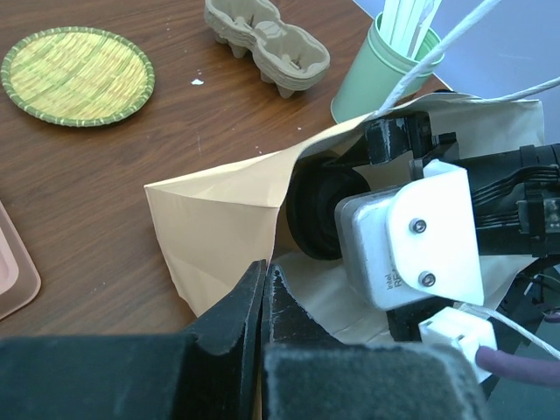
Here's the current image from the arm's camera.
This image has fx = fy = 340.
Operator: How far is the surface at <34, 150> from me, looking through this camera? (Unit: inches)
Robot: About 16.0 inches
Operator: What distance separates the surface at <82, 83> from the camera? (Unit: inches)
Robot: About 18.0 inches
Operator: What's the camera's distance to the surface at <175, 369>? (Unit: inches)
Robot: About 1.3 inches
